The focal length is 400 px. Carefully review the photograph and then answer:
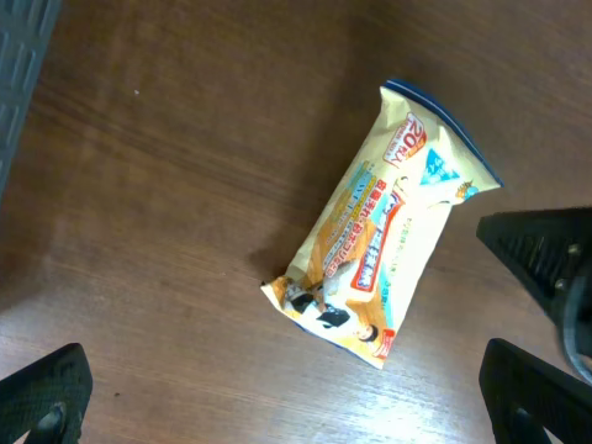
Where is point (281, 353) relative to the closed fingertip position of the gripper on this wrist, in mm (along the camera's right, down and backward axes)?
(-10, 83, -261)

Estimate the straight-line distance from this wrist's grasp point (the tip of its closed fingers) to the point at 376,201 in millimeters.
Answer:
219

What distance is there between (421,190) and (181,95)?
201 millimetres

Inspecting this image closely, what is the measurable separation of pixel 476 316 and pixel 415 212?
0.14 meters

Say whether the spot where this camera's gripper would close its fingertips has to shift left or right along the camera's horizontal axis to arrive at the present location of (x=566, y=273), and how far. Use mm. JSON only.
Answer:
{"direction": "right", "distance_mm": 147}

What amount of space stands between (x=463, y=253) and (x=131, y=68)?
324mm

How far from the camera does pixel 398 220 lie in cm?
32.9

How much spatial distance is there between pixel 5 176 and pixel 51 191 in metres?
0.03

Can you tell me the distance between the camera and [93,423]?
33.5 centimetres

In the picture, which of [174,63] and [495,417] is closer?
[495,417]

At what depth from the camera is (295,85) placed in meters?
0.32

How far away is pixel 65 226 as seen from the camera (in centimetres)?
30.7

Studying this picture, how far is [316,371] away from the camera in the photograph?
36.6 cm

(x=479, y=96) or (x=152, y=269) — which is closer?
(x=152, y=269)

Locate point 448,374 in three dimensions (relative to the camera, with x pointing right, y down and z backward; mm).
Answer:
(149, 149, -392)

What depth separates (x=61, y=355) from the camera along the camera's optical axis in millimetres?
83

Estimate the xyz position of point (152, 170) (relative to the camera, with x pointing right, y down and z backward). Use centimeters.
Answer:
(-11.3, -4.0, -31.3)

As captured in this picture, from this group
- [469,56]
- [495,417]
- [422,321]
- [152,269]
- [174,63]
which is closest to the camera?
[495,417]

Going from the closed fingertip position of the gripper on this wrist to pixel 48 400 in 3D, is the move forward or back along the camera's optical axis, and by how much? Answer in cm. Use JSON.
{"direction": "back", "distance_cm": 1.7}

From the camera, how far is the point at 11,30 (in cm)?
20.6

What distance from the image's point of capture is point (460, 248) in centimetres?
37.3

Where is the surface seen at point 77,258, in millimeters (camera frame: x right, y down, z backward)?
(-173, 29, -312)

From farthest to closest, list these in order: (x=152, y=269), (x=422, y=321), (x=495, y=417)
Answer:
1. (x=422, y=321)
2. (x=152, y=269)
3. (x=495, y=417)

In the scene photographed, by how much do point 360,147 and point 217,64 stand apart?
12.9 centimetres

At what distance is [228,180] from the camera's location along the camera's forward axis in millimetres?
325
